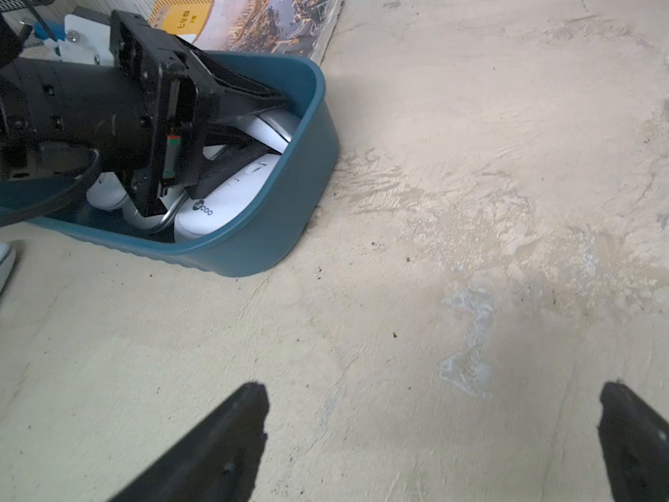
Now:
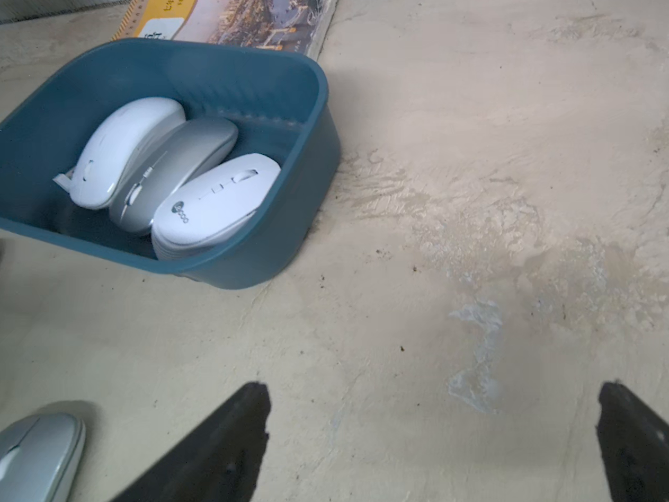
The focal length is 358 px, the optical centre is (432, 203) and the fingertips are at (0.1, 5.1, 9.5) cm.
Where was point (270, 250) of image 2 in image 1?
[269, 241]
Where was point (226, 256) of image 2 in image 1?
[227, 239]
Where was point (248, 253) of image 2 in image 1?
[249, 241]
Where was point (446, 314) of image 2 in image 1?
[438, 301]
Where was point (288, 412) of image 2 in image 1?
[284, 397]
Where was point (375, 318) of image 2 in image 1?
[369, 306]
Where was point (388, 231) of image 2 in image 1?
[383, 224]
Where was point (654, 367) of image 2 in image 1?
[644, 349]
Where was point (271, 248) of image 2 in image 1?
[270, 238]
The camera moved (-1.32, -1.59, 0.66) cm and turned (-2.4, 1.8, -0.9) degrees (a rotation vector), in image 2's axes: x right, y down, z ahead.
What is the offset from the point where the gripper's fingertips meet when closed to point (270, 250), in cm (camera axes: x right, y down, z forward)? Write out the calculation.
Same point in image 1: (269, 241)
Lens distortion: small
Corrected for the turn = (269, 241) rotated by (2.4, -1.8, 0.9) degrees = (255, 224)
Disparity in y = 224 - 250 = -26 px
Pixels from centre = 224 - 203 = 21 px
Depth = (focal length * move down - pixels from centre * move ahead) / disparity = (358 * (-1.59) - 21 * 0.66) / (-26) = (-569.22 - 13.86) / (-26) = -583.08 / (-26) = 22.4 cm
Right of the camera ~ -10.2 cm
Down from the camera ~ 2.8 cm
Offset = (right, down, depth) - fingertips = (-10.2, 2.8, 22.4) - (0.1, 5.1, 9.5) = (-10.3, -2.3, 12.9) cm
Would closing now pinch that exact spot? no
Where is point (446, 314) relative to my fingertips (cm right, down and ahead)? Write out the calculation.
Same point in image 1: (438, 301)
Lens distortion: small
Corrected for the turn = (438, 301) rotated by (2.4, -1.8, 0.9) degrees = (425, 285)
Disparity in y = 285 - 314 = -29 px
Pixels from centre = 285 - 203 = 82 px
Depth = (focal length * move down - pixels from centre * move ahead) / disparity = (358 * (-1.59) - 82 * 0.66) / (-29) = (-569.22 - 54.12) / (-29) = -623.34 / (-29) = 21.5 cm
Right of the camera ~ 0.8 cm
Down from the camera ~ 6.2 cm
Offset = (right, down, depth) - fingertips = (0.8, 6.2, 21.5) - (0.1, 5.1, 9.5) = (0.7, 1.1, 12.0) cm
Would closing now pinch that exact spot? no
